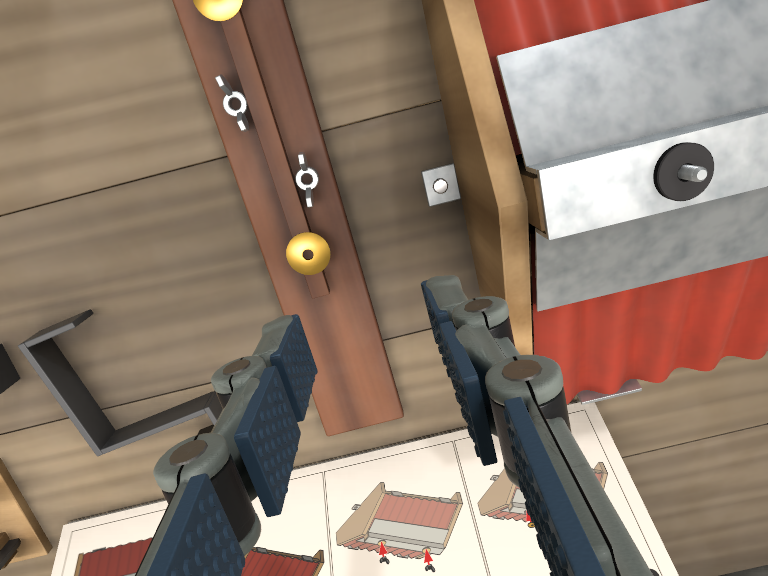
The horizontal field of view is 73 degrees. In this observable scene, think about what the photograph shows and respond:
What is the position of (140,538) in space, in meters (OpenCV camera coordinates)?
(-0.181, 0.187, 0.386)

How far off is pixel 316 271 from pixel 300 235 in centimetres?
2.5

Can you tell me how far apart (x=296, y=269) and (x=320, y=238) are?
2.6 cm

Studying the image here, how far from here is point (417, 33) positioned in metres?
0.310

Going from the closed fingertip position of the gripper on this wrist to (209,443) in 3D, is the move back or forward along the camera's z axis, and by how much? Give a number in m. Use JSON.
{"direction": "back", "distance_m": 0.054}

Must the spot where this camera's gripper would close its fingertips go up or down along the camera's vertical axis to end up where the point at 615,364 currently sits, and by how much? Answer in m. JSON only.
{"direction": "down", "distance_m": 0.026}

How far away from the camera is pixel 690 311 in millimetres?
308

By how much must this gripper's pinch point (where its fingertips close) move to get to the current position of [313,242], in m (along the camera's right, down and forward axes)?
(-0.039, -0.050, 0.157)

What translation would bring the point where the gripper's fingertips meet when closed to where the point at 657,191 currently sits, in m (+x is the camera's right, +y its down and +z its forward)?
(0.122, -0.062, 0.052)

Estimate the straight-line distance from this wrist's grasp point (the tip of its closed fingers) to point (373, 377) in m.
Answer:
0.206

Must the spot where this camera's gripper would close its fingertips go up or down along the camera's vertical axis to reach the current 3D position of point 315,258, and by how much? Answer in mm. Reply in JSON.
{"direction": "up", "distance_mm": 40}

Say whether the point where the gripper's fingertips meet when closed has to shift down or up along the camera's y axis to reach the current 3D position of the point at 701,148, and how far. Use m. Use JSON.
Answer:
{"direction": "up", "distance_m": 0.078}

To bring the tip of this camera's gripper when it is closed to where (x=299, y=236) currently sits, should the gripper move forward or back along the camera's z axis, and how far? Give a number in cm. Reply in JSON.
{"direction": "forward", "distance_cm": 15.7}

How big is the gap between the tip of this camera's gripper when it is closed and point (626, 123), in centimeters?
16.0

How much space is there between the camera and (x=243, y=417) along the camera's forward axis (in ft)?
0.408

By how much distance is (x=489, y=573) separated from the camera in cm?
32.8

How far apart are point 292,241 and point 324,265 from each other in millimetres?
25

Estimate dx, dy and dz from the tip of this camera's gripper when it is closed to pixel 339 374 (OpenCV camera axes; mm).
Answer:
(-26, 40, 199)

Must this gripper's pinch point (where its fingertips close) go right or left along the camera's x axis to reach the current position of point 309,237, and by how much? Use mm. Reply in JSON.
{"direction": "left", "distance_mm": 42}

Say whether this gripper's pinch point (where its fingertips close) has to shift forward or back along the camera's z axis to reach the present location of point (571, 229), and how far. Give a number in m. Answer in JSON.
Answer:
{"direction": "forward", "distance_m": 0.056}
